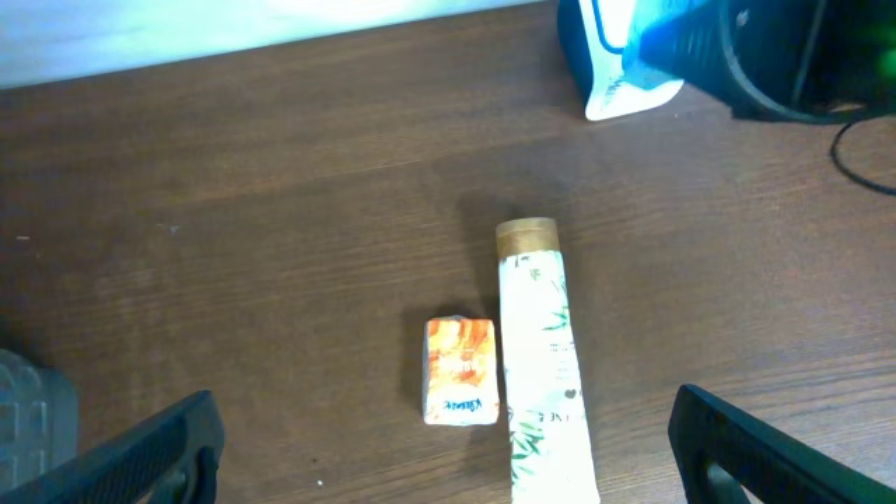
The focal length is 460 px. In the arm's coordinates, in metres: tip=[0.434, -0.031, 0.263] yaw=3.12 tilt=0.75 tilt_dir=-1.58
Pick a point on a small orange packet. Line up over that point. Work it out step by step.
Small orange packet: at (462, 401)
Going straight down, the gripper lands at: (448, 396)
Gap right in the image ≈ 0.011 m
Gap up in the image ≈ -0.003 m
Image right, in the arm's axes = (cos(yaw), sin(yaw)) = (cos(3.12), sin(3.12)) = (-1.000, 0.022)
Image up, in the arm's axes = (-sin(yaw), cos(yaw)) = (-0.022, -1.000)
Move = gap right * image right + gap up * image up = 0.011 * (-1.000, 0.022) + (-0.003) * (-0.022, -1.000) = (-0.011, 0.003) m
Target = tip + move = (0.434, -0.031) + (-0.011, 0.003) = (0.423, -0.028) m
Length of the move = sqrt((-0.011)^2 + 0.003^2) = 0.011 m
Lined up before the move (within 0.02 m)? 0.011 < 0.02, so yes
